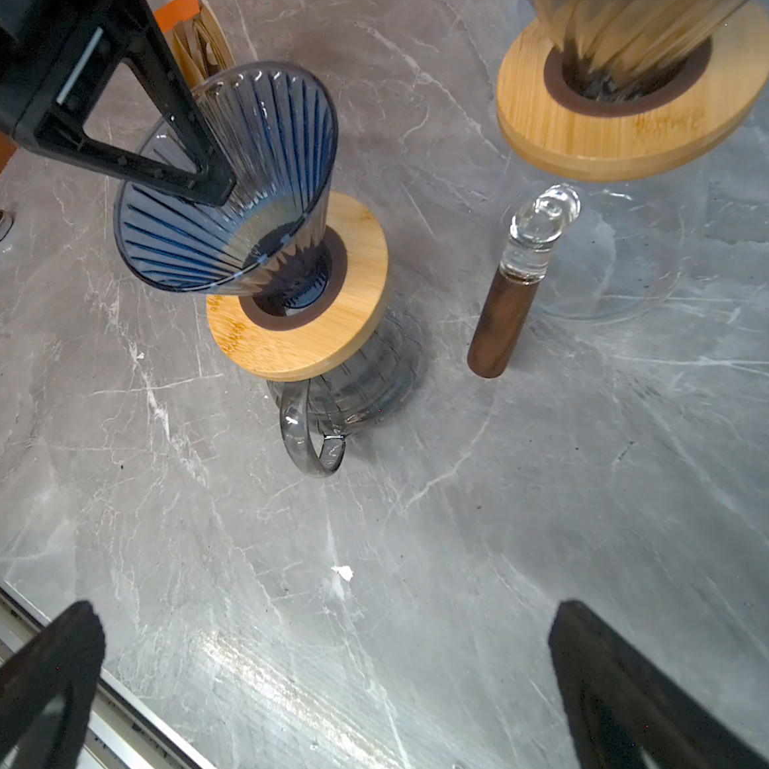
(1) Sweeping your eyes across this photo in one direction, from which side, right or left, should you start so that the coffee filters at (202, 48) is seen before the wood collar at (331, 329)?
Solution: Left.
(2) Would the coffee filters at (202, 48) need a longer hook than the wood collar at (331, 329) to pull it in to the camera?
Solution: Yes.
(3) When handing tools across in bottom-to-top image order, which of the wood collar at (331, 329) or the blue dripper at (274, 142) passes over last?
Solution: The blue dripper.
(4) For a grab at the centre of this view, which way would the grab be too far relative to the coffee filters at (202, 48), right or left?
Solution: Right.
(5) Stretching a string straight from the camera to each, which of the coffee filters at (202, 48) or the wood collar at (331, 329) needs more string?
Solution: The coffee filters.
(6) Starting a slow downward pan at the top of the picture, which would a viewer see before the other: the wood collar at (331, 329) or the coffee filters at (202, 48)?
Solution: The coffee filters.
